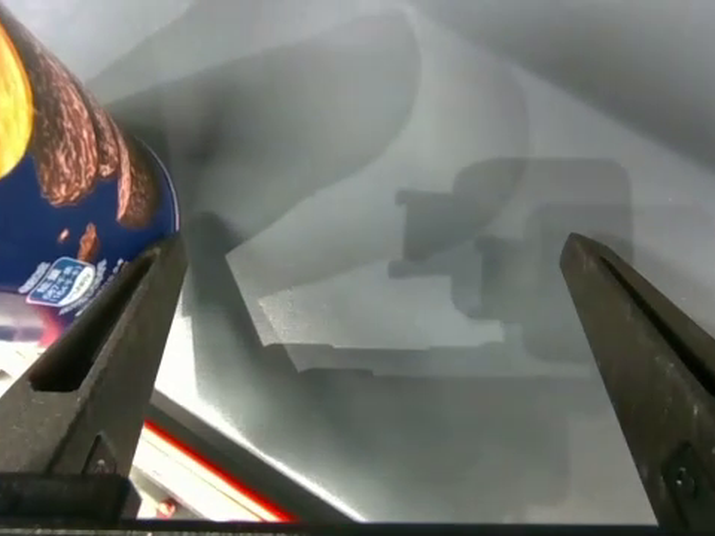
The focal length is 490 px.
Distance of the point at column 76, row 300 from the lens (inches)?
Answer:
about 4 in
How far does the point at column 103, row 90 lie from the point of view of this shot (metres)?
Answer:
about 0.15 m
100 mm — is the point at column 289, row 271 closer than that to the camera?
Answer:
no
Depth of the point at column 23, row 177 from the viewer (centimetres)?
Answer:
about 8 cm
